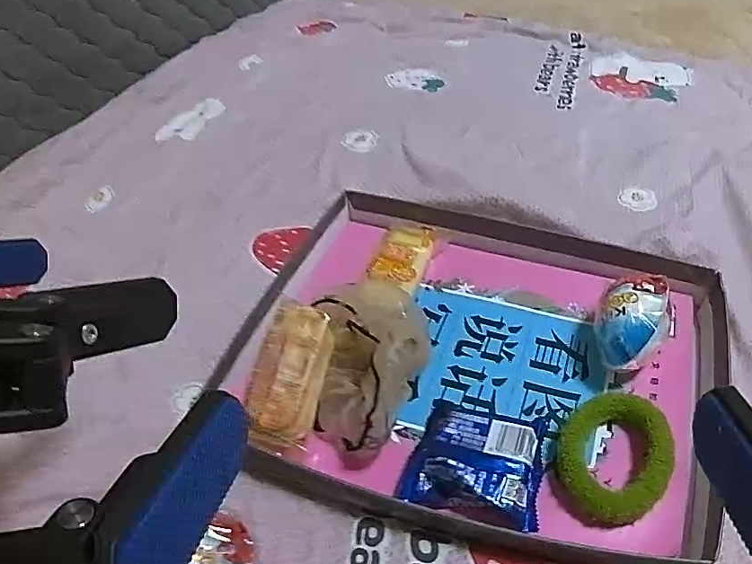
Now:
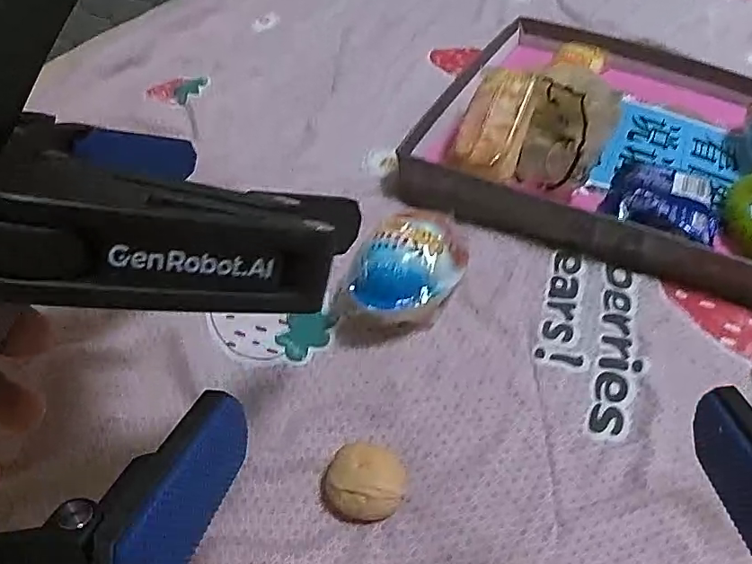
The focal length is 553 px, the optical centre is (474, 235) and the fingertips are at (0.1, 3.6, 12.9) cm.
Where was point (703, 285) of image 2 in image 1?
[521, 550]
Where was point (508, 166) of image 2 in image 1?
[303, 426]
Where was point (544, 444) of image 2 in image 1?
out of view
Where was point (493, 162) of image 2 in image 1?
[284, 425]
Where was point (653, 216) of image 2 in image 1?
[458, 488]
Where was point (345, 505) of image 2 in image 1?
out of view
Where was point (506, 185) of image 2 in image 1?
[300, 454]
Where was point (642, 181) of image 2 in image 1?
[450, 438]
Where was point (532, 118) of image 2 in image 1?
[330, 363]
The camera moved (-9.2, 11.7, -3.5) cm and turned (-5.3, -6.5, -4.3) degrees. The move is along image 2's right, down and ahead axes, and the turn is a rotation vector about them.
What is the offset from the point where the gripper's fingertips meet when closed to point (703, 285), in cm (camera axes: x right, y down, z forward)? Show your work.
Match in image 1: (521, 550)
Lens distortion: too large to triangulate
Depth by eye ~ 30.2 cm
Right of the camera ~ 13.3 cm
Down from the camera ~ 2.9 cm
Offset = (right, down, depth) - fingertips = (13.3, 2.9, 30.2) - (0.1, 3.6, 12.9) = (13.2, -0.7, 17.3) cm
Between the fingers? no
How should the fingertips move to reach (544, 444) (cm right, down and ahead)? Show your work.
Match in image 1: out of view, so can't triangulate
Depth by eye ~ 23.0 cm
Right of the camera ~ 3.1 cm
Down from the camera ~ 9.2 cm
Offset = (right, down, depth) - fingertips = (3.1, 9.2, 23.0) - (0.1, 3.6, 12.9) = (3.0, 5.6, 10.1) cm
Between the fingers? no
